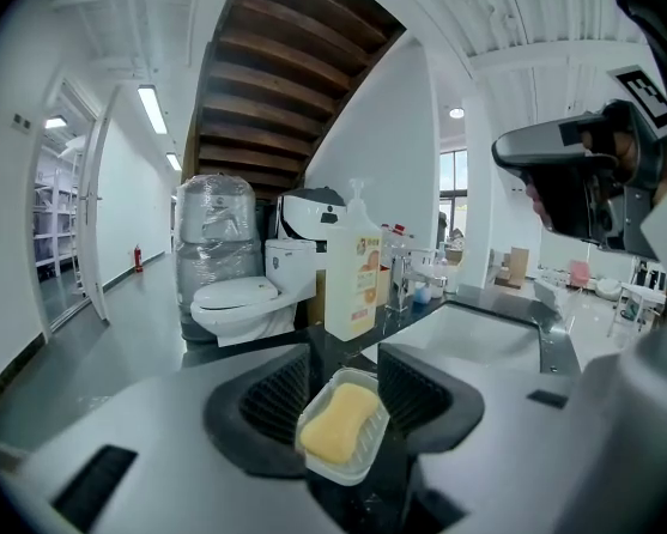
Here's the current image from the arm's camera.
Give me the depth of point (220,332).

77.5 cm

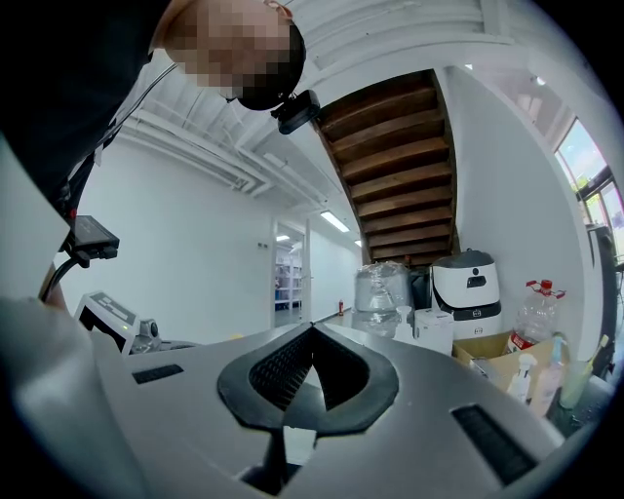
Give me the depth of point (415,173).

126.1 cm

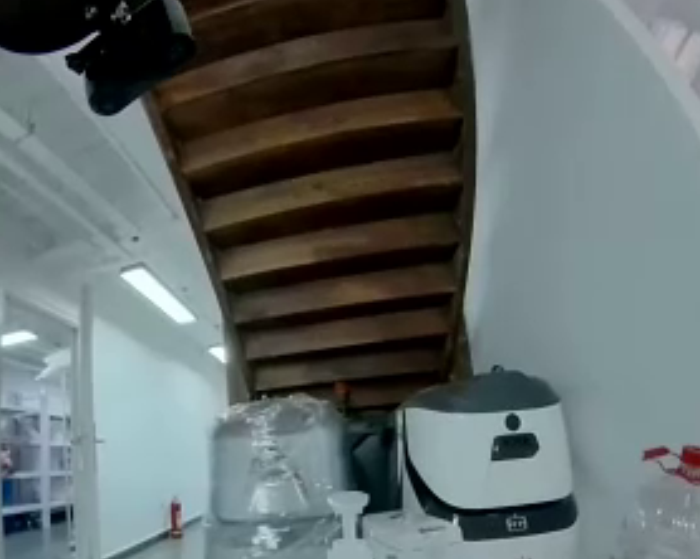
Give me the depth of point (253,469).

112.8 cm

